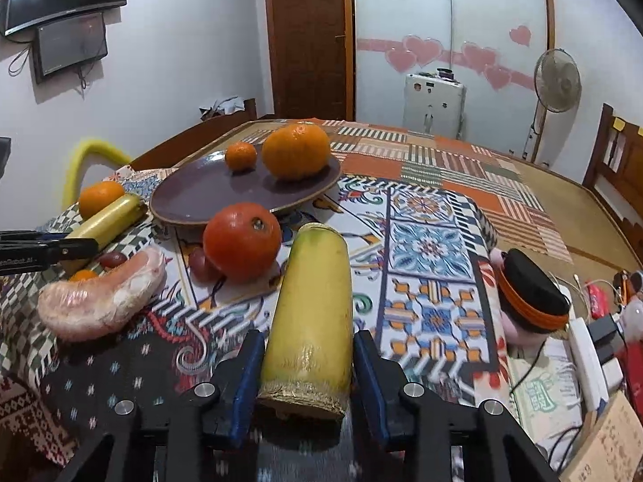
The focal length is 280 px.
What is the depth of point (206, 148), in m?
0.976
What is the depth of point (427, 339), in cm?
13.8
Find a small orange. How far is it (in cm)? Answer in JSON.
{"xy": [241, 155], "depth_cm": 28.3}
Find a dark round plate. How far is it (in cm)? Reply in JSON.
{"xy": [204, 185], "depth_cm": 27.8}
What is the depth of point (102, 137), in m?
0.986
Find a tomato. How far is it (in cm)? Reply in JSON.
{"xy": [243, 235], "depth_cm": 14.7}
